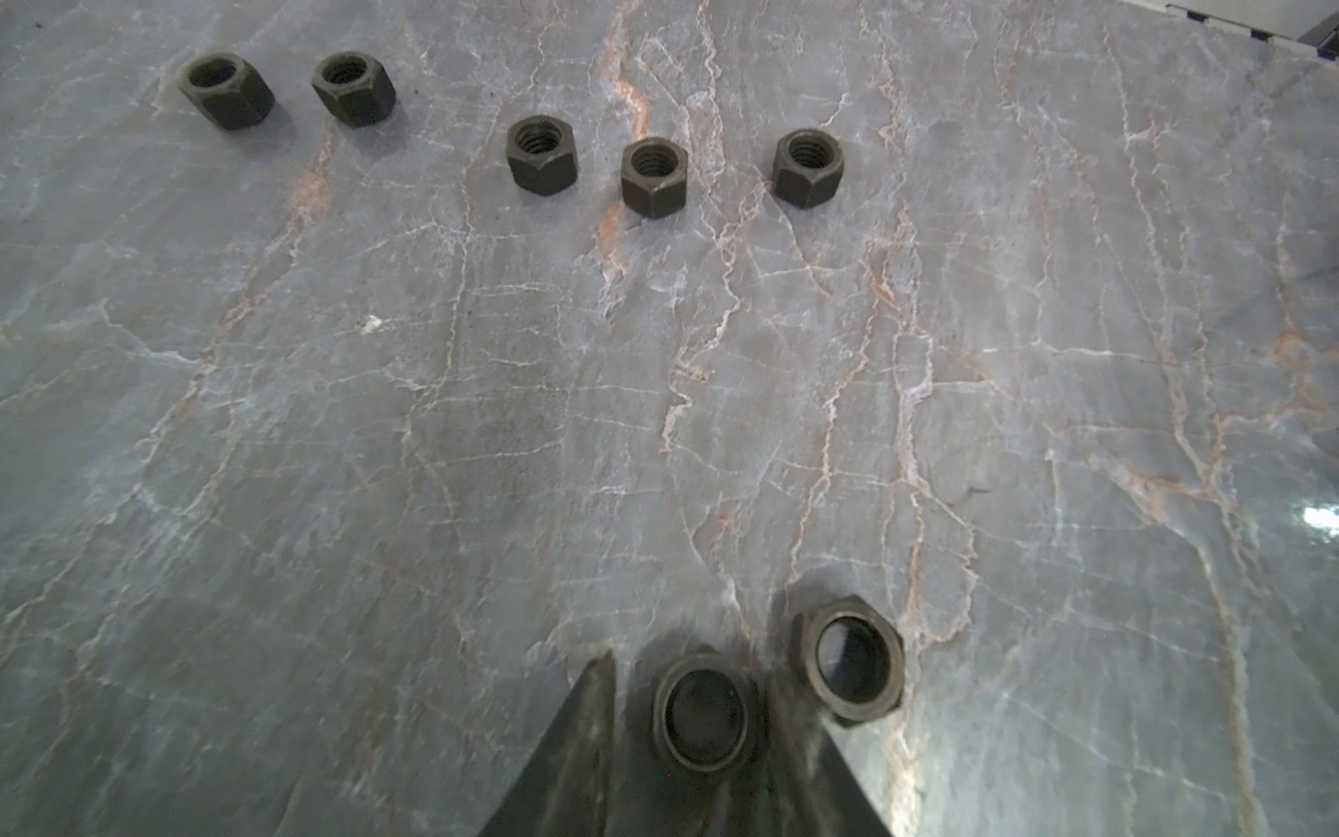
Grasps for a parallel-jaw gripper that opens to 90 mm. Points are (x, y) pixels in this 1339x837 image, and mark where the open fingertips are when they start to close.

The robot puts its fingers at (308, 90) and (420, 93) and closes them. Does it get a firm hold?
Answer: Yes

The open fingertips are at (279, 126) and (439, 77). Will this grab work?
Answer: Yes

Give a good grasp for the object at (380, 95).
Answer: [[296, 124], [423, 77]]

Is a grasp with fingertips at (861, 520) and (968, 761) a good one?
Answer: No

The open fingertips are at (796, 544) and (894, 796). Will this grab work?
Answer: Yes

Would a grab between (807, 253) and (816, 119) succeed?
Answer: Yes

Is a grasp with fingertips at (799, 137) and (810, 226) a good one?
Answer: Yes

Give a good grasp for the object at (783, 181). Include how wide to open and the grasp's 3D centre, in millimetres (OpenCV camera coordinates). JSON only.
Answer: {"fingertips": [[740, 163], [869, 197]], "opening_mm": 44, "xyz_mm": [40, -72, 156]}

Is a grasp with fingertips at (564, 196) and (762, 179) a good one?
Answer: No

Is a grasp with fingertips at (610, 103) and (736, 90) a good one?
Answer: No

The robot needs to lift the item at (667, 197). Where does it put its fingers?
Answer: [[642, 259], [665, 124]]

